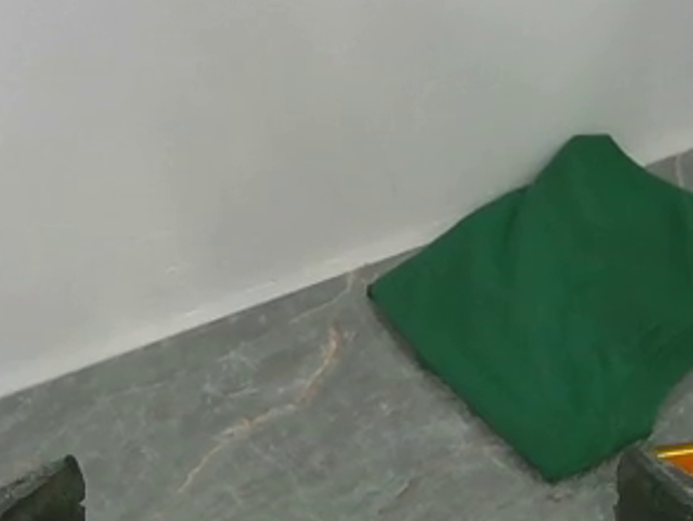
### Depth to the surface at (559, 178), please. (Unit: millimeters)
762 millimetres

### In this image, is the surface at (353, 86) over 1000 millimetres away from the camera?
no

### Could you estimate how far the surface at (322, 169) is from the camera, in millimeters?
731 millimetres

